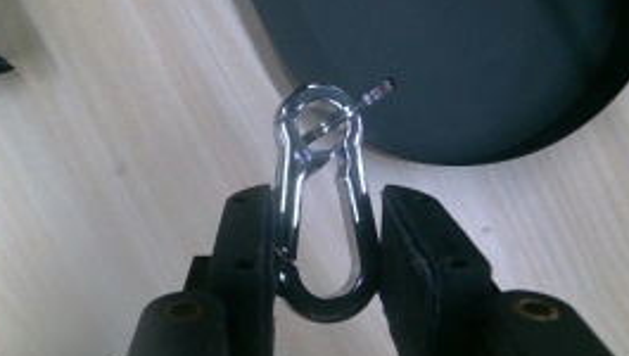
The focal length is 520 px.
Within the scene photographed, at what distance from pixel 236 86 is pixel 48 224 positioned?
0.102m

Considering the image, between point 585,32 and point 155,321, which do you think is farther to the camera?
point 585,32

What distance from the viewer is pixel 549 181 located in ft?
0.760

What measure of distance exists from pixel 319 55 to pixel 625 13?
4.99 inches

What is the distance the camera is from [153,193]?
0.728 ft

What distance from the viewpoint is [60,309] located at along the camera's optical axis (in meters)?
0.219

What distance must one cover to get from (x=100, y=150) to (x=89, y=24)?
5.4 cm

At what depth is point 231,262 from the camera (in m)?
0.076

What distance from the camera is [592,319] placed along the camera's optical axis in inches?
9.22

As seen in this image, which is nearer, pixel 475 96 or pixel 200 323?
pixel 200 323

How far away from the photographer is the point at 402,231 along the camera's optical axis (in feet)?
0.291

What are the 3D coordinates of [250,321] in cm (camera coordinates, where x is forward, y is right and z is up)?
(7.4, -0.9, -2.1)

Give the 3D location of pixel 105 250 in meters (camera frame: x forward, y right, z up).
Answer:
(0.221, -0.092, -0.032)

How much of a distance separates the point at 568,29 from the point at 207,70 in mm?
154

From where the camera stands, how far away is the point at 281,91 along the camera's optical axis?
223 mm

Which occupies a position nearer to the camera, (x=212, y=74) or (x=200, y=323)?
(x=200, y=323)

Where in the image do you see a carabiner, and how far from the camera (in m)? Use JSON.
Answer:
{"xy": [319, 231], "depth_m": 0.226}

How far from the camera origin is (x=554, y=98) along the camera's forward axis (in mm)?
228
